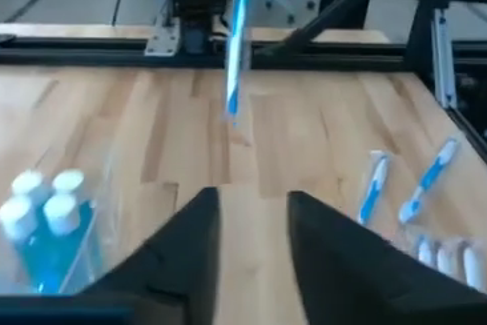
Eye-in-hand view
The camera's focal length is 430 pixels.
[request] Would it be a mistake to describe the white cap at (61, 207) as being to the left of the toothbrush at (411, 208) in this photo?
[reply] No
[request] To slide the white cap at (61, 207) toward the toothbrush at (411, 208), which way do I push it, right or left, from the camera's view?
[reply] Right
